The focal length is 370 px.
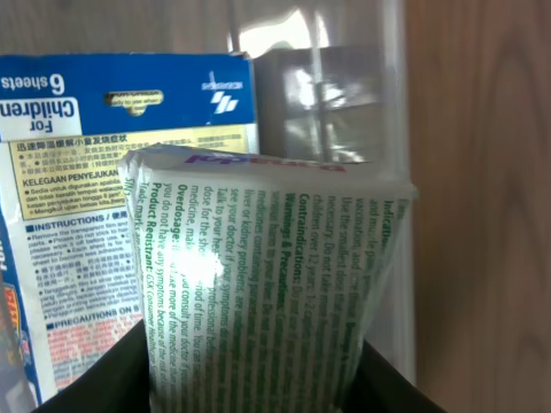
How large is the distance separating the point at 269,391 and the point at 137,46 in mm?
151

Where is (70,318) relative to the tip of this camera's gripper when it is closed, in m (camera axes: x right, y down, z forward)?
(-0.069, 0.008, 0.040)

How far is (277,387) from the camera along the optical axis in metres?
0.070

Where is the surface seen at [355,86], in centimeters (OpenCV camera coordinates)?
(4.5, -6.9, 21.9)

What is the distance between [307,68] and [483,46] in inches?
5.57

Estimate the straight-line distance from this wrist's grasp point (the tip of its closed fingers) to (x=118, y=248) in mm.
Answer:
70

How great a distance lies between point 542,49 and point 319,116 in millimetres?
200

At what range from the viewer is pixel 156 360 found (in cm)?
6.8

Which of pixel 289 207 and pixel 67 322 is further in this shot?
pixel 67 322

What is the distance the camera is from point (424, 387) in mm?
288

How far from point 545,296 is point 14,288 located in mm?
397

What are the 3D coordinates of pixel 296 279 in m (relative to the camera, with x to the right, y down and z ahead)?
(0.004, 0.013, 0.065)

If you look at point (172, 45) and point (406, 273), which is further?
point (406, 273)

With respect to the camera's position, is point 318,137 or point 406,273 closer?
point 318,137

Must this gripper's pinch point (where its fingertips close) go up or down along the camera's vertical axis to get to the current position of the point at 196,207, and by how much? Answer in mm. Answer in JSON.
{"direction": "up", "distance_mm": 34}

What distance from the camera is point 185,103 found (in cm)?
14.1

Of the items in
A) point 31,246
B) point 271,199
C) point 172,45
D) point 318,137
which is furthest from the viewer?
point 318,137

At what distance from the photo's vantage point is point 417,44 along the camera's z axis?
0.235 m

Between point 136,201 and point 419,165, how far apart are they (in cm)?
22.5

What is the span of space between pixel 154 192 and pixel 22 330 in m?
0.112

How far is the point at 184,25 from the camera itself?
0.168 meters

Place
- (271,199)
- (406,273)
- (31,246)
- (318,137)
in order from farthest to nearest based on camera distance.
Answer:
(406,273)
(318,137)
(31,246)
(271,199)

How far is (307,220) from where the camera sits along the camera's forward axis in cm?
6.4

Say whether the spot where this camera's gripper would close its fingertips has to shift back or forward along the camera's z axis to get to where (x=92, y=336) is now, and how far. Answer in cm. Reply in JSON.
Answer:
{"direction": "forward", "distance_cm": 4.4}

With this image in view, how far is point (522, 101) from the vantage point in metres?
0.289

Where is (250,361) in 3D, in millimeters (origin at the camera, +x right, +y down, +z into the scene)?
(-5, 29, 68)

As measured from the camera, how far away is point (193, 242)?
6.3 centimetres
